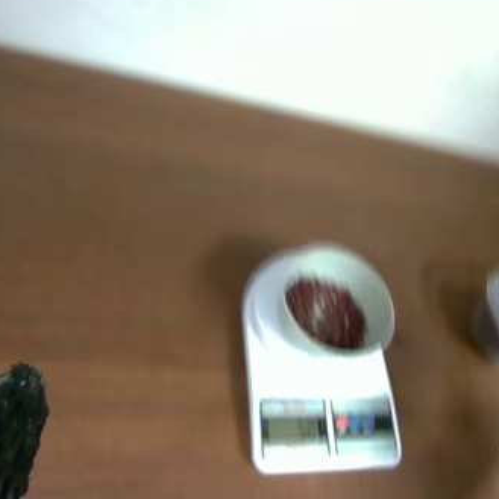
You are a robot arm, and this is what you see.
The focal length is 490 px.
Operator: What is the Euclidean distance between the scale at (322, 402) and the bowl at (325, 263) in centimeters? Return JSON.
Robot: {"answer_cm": 14.2}
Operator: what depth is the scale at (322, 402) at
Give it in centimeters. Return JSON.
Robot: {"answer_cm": 48.0}
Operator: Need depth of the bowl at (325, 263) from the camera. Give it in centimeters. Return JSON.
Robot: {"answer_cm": 53.0}
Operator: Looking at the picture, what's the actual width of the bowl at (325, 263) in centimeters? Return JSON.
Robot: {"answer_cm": 12.0}
